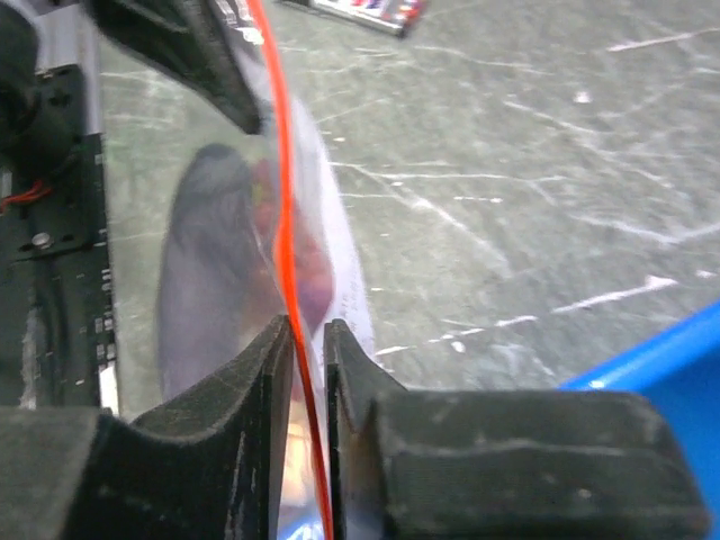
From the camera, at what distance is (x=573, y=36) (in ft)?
1.560

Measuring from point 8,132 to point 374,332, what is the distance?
30.5 centimetres

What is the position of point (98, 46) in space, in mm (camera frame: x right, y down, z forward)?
(-265, -226, 472)

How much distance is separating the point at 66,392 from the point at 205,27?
12.20 inches

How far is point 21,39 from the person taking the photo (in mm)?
322

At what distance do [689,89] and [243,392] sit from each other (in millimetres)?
518

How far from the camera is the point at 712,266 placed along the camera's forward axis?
39.3cm

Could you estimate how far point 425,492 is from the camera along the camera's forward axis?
31 mm

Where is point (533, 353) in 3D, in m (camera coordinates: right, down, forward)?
(0.127, 0.061, 0.367)

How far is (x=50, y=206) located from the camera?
0.399 meters

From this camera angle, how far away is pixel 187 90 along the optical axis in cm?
45.3

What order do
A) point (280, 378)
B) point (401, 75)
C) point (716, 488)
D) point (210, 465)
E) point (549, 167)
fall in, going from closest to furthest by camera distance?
point (210, 465) → point (280, 378) → point (716, 488) → point (549, 167) → point (401, 75)

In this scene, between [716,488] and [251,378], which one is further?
[716,488]

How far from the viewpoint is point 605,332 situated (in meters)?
0.373

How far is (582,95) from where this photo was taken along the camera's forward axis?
45.1cm

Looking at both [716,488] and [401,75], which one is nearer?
[716,488]

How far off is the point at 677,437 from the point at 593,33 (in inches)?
14.36
